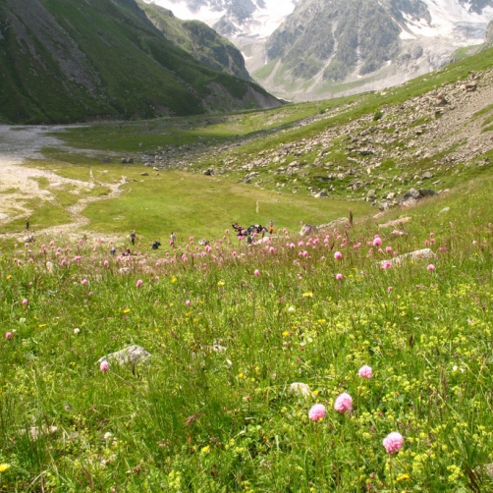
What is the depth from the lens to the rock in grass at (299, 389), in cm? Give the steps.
Edges: (289, 385), (312, 392)
Real size parallel to the image plane ≈ 23.0 cm
Size in pixels = √((312 − 289)² + (392 − 385)²) = 24 px
Focal length ≈ 370 px
Depth = focal length × real size / size in pixels = 370 × 23.0 / 24 = 354.6 cm
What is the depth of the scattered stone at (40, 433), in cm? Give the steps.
Edges: (21, 435), (54, 425)
Real size parallel to the image plane ≈ 32.2 cm
Size in pixels = √((54 − 21)² + (435 − 425)²) = 34 px
Depth = focal length × real size / size in pixels = 370 × 32.2 / 34 = 350.4 cm
